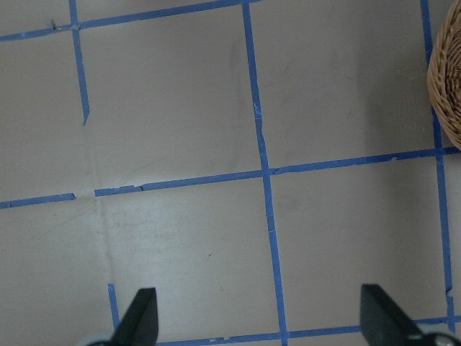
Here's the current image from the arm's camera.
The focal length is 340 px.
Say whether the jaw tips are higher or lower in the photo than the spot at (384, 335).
Higher.
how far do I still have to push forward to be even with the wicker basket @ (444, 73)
Around 9.5 inches.
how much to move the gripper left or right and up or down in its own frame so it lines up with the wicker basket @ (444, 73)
Right: 9.1 inches; up: 5.7 inches.
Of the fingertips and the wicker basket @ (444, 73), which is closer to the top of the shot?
The wicker basket @ (444, 73).
